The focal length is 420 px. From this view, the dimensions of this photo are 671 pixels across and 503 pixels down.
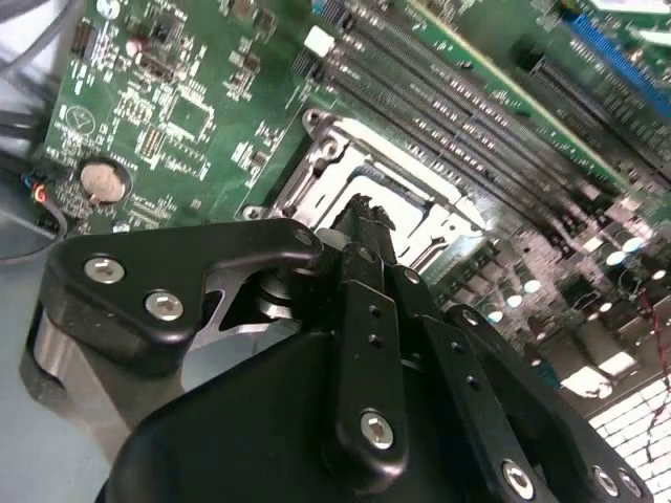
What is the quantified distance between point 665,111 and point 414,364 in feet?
0.538

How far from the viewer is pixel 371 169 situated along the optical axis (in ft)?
0.610

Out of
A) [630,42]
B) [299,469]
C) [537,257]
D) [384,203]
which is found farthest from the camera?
[537,257]

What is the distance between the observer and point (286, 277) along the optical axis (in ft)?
0.349

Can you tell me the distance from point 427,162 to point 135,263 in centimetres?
14.1

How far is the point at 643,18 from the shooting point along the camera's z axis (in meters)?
0.114

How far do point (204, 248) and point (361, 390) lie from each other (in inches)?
1.72

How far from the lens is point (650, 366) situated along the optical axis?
0.212 meters

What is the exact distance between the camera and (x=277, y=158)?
188 mm

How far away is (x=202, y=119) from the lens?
0.180m

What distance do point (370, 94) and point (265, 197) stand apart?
0.068 m

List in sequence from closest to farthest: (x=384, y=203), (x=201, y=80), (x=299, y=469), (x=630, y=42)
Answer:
(x=299, y=469) < (x=630, y=42) < (x=201, y=80) < (x=384, y=203)

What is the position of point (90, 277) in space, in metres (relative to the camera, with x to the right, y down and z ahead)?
(-0.040, 0.005, 0.068)

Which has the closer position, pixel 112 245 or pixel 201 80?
pixel 112 245

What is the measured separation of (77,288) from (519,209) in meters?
0.186

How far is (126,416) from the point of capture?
6.2 centimetres

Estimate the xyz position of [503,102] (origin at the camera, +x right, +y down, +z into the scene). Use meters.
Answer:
(0.067, -0.058, 0.162)

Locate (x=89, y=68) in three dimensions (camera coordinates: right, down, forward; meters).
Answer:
(-0.100, -0.075, 0.169)

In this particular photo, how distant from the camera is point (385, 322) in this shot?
0.090 m

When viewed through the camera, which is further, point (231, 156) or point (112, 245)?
point (231, 156)

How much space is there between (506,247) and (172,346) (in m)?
0.184

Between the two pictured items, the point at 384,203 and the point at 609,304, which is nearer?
the point at 384,203

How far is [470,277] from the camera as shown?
0.710ft
